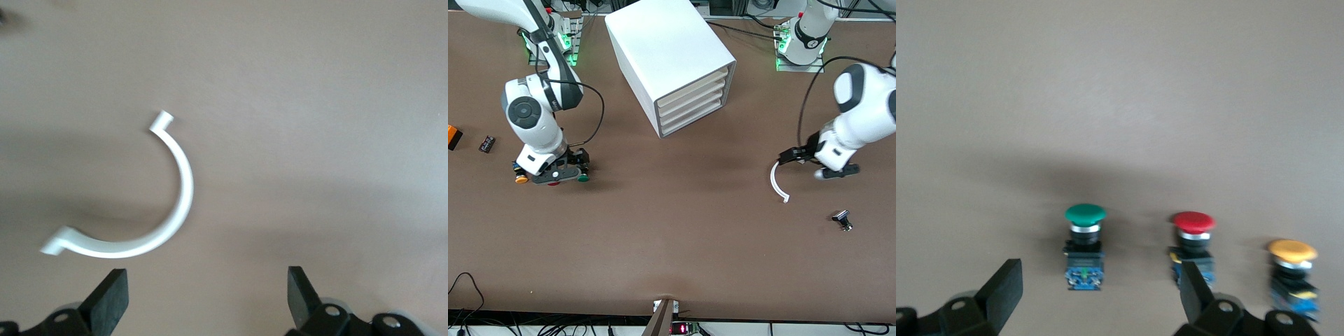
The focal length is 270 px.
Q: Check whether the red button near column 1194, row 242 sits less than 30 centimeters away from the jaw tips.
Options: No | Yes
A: Yes
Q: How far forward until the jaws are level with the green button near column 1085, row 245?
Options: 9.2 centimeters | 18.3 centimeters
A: 9.2 centimeters
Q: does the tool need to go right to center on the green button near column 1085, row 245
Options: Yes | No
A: No
